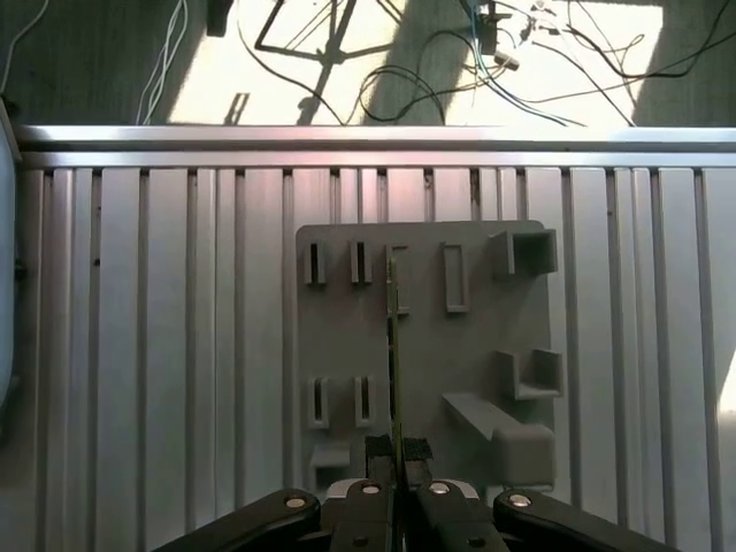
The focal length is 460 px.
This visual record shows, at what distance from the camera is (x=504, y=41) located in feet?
4.155

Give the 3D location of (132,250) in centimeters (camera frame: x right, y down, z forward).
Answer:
(-19.2, -2.7, 37.2)

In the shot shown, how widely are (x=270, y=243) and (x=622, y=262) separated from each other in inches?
11.73

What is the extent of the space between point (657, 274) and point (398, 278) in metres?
0.225

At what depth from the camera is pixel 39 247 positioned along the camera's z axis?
0.369 meters

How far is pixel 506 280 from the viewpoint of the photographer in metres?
0.373

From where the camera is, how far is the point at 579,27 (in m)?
1.286

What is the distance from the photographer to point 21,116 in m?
1.214

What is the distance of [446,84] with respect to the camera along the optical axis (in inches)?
49.81

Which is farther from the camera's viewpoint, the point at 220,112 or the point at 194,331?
the point at 220,112

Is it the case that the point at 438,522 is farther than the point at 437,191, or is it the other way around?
the point at 437,191

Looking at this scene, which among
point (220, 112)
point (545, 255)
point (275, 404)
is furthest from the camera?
point (220, 112)

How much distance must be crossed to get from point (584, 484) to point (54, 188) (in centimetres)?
50.3

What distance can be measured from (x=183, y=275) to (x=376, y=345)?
0.168 metres

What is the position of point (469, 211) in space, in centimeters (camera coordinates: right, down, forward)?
(8.7, -6.0, 38.4)

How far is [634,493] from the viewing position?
0.374m

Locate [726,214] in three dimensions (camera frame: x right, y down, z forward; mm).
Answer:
(313, -59, 391)

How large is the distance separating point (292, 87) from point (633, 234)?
1080 mm

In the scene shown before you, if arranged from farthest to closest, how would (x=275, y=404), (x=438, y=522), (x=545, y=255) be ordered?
1. (x=275, y=404)
2. (x=545, y=255)
3. (x=438, y=522)

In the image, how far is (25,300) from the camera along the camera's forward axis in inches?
14.36

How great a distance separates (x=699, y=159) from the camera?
0.392 metres

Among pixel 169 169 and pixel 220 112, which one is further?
pixel 220 112

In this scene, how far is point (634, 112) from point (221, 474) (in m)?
1.424
